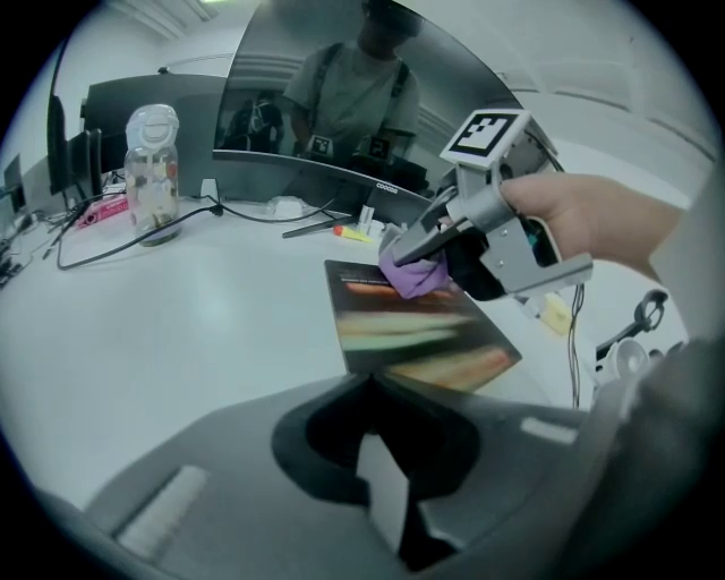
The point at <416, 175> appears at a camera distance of 11.6in.
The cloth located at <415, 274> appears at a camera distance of 7.7in.
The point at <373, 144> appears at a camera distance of 9.5in.
